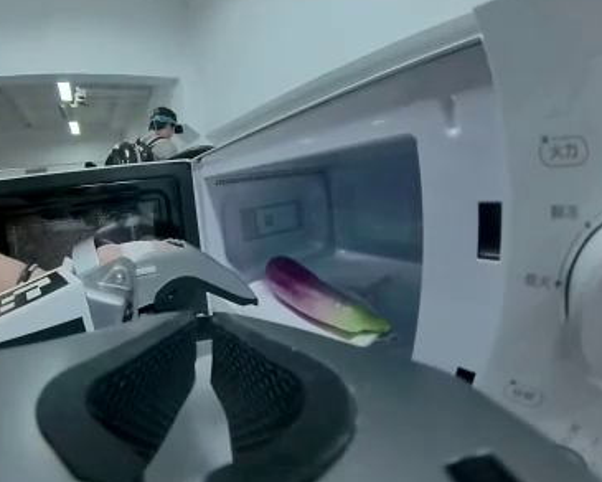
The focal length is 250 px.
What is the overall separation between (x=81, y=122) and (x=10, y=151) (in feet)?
4.545

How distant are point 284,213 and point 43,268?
404mm

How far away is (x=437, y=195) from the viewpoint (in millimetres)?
119

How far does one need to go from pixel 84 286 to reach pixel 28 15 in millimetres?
3015

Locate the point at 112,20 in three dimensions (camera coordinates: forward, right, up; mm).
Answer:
(1358, -1674, 2163)

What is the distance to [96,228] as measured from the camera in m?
0.262

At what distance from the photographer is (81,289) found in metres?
0.102

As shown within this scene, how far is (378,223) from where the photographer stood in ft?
1.438

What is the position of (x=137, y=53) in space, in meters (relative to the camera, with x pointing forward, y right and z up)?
(1.638, -1.481, 1.841)

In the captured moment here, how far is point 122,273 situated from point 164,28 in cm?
303.1

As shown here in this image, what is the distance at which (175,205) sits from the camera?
0.316m

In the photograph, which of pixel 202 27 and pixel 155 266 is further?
pixel 202 27

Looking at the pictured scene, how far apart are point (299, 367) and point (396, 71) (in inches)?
5.12

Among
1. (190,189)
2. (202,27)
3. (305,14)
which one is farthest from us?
(202,27)

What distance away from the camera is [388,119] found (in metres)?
0.122

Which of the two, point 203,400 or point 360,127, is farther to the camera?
point 203,400

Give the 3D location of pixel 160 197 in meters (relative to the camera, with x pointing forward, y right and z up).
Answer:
(0.302, -0.190, 0.057)

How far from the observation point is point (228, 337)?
9.7cm

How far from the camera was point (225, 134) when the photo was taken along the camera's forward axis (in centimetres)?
215.6

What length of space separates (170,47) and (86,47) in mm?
897

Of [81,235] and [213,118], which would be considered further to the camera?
[213,118]

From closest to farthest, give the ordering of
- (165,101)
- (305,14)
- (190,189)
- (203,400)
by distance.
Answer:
(203,400), (190,189), (305,14), (165,101)

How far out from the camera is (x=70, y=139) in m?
2.777
